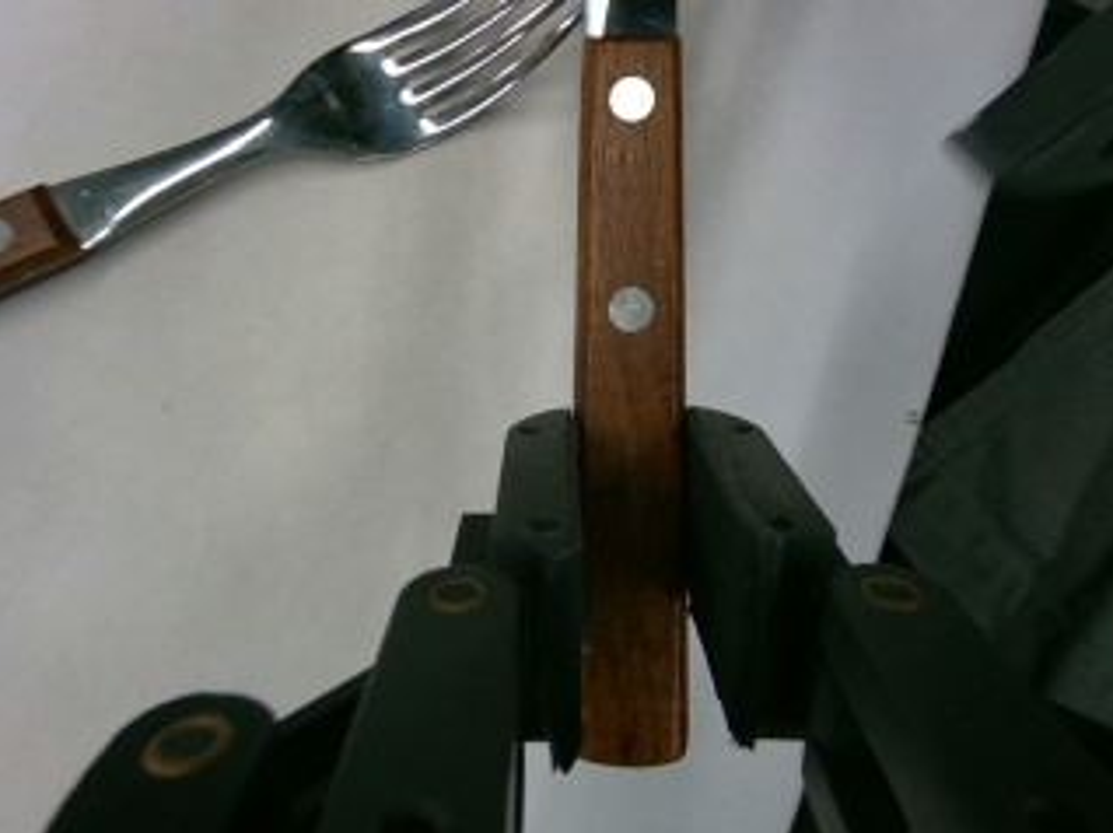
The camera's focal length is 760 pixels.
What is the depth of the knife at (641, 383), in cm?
9.1
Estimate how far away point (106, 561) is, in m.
0.14
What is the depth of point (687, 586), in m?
0.09
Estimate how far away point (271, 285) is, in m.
0.14
